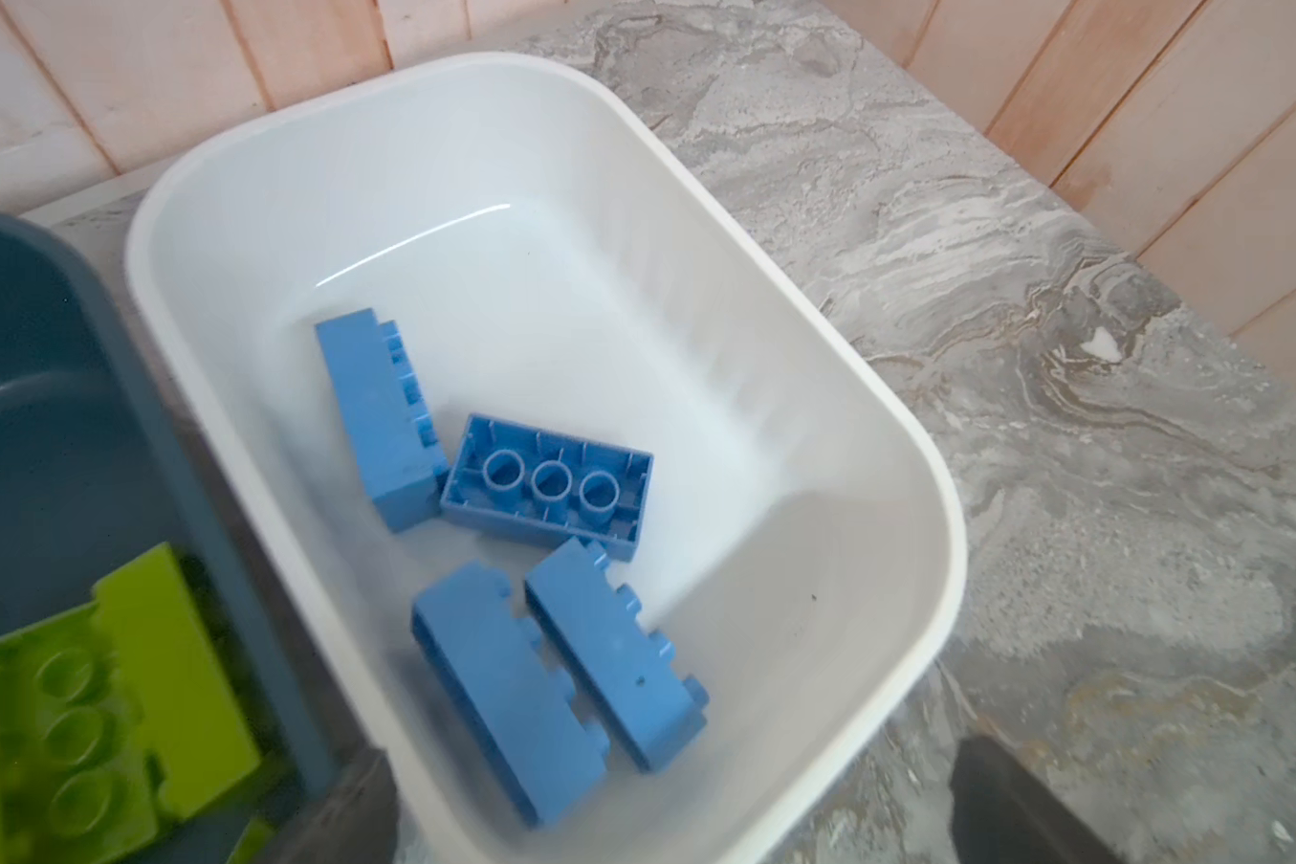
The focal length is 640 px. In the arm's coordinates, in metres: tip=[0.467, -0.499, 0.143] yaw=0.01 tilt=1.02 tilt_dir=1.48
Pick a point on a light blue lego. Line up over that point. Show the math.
Light blue lego: at (651, 704)
Where the gripper would land: (617, 800)
Error right in the image ≈ 0.005 m
Error up in the image ≈ 0.020 m
Image right, in the arm's axes = (cos(yaw), sin(yaw)) = (cos(0.01), sin(0.01)) = (1.000, 0.010)
Image up, in the arm's axes = (-sin(yaw), cos(yaw)) = (-0.010, 1.000)
Move = error right × image right + error up × image up = 0.005 × (1.000, 0.010) + 0.020 × (-0.010, 1.000) = (0.005, 0.020) m
Target = tip + move = (0.467, -0.499) + (0.005, 0.020) = (0.472, -0.479) m
Distance to move = √(0.005² + 0.020²) = 0.021 m
Lined up to begin with (within 0.02 m)? 0.021 ≥ 0.02, so no
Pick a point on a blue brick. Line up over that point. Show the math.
Blue brick: at (543, 752)
Where the gripper would land: (617, 800)
Error right in the image ≈ -0.022 m
Error up in the image ≈ 0.008 m
Image right, in the arm's axes = (cos(yaw), sin(yaw)) = (cos(0.01), sin(0.01)) = (1.000, 0.010)
Image up, in the arm's axes = (-sin(yaw), cos(yaw)) = (-0.010, 1.000)
Move = error right × image right + error up × image up = -0.022 × (1.000, 0.010) + 0.008 × (-0.010, 1.000) = (-0.022, 0.008) m
Target = tip + move = (0.467, -0.499) + (-0.022, 0.008) = (0.445, -0.491) m
Distance to move = √((-0.022)² + 0.008²) = 0.023 m
Lined up to begin with (within 0.02 m)? 0.023 ≥ 0.02, so no
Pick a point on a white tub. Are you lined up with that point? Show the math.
White tub: at (467, 194)
Where the gripper would land: (617, 800)
Error right in the image ≈ -0.073 m
Error up in the image ≈ 0.200 m
Image right, in the arm's axes = (cos(yaw), sin(yaw)) = (cos(0.01), sin(0.01)) = (1.000, 0.010)
Image up, in the arm's axes = (-sin(yaw), cos(yaw)) = (-0.010, 1.000)
Move = error right × image right + error up × image up = -0.073 × (1.000, 0.010) + 0.200 × (-0.010, 1.000) = (-0.075, 0.199) m
Target = tip + move = (0.467, -0.499) + (-0.075, 0.199) = (0.392, -0.300) m
Distance to move = √((-0.075)² + 0.199²) = 0.213 m
Lined up (within 0.02 m)? 0.213 ≥ 0.02, so no
